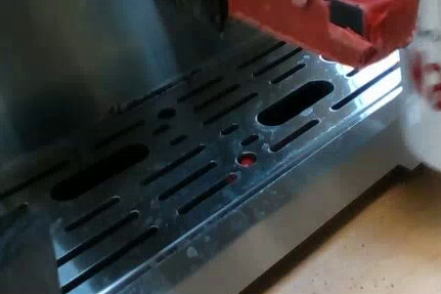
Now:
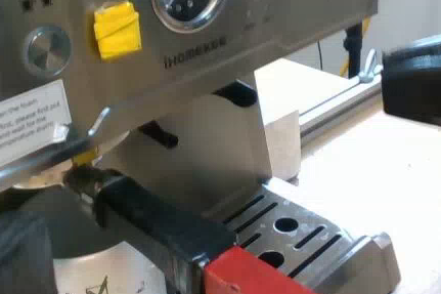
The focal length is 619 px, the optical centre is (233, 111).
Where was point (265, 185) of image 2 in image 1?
hidden
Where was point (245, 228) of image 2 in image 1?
[282, 59]
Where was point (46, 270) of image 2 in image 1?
on the gripper
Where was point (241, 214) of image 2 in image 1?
[278, 46]
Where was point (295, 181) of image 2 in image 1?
hidden
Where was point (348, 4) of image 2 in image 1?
out of view
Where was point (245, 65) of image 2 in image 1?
out of view
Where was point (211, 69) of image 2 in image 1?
out of view
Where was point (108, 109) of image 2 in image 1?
out of view
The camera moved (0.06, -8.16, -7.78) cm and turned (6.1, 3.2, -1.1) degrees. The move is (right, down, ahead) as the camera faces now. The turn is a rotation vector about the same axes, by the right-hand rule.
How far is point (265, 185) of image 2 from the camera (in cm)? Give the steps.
In image 1: hidden, so can't triangulate
Estimated depth: about 53.2 cm
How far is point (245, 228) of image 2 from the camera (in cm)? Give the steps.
In image 1: (282, 59)
Lens distortion: small
With the camera's turn undone = (282, 59) rotated by (-6.1, -3.2, 1.1) degrees = (248, 126)
Shift in y = 126 - 228 = -102 px
Pixels from centre = 126 - 111 = 15 px
Depth = (focal length * move down - pixels from centre * move ahead) / shift = (619 * (-8.16) - 15 * (-7.78)) / (-102) = (-5051.04 - (-116.7)) / (-102) = -4934.34 / (-102) = 48.4 cm
